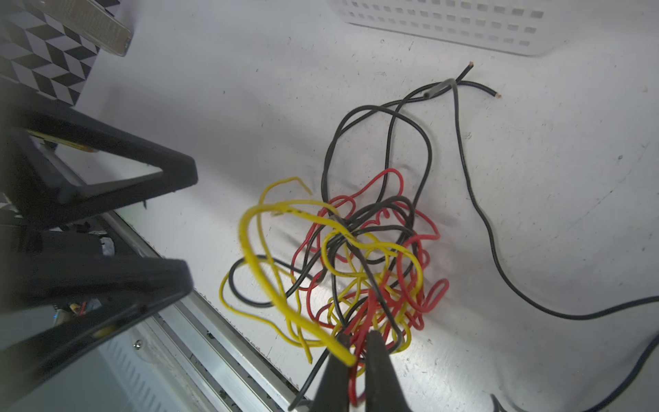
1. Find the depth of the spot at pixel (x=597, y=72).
about 16.0 centimetres
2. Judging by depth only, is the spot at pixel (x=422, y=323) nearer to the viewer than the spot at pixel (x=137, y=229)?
yes
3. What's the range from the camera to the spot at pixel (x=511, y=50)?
about 18.0 centimetres
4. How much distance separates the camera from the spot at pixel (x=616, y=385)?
about 12.7 centimetres
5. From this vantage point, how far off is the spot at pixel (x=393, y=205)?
about 18.9 centimetres
